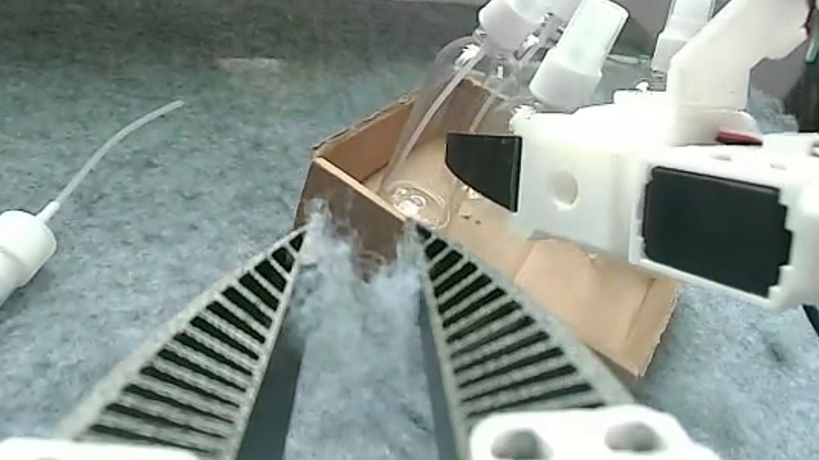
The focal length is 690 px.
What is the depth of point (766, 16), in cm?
18.1
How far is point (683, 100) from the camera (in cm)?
19.2
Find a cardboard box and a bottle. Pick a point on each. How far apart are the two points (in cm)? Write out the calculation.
Cardboard box: at (619, 310), depth ≈ 34.2 cm
Bottle: at (472, 74), depth ≈ 30.7 cm
Offset in the image plane ≈ 13.8 cm
Depth offset = 34.2 − 30.7 = 3.5 cm
Straight-line distance = √(offset in the image plane² + depth offset²) = √(13.8² + 3.5²) = 14.2 cm
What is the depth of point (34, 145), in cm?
31.2
